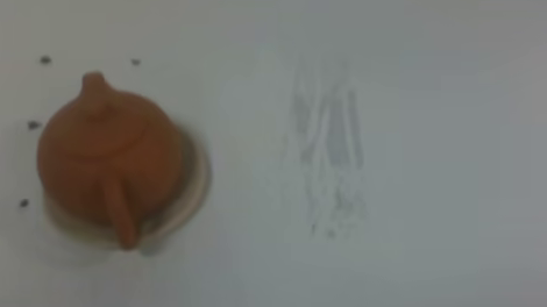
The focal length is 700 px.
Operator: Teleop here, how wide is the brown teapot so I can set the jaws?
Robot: Around 0.089 m.
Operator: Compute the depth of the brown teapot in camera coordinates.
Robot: Around 0.407 m.
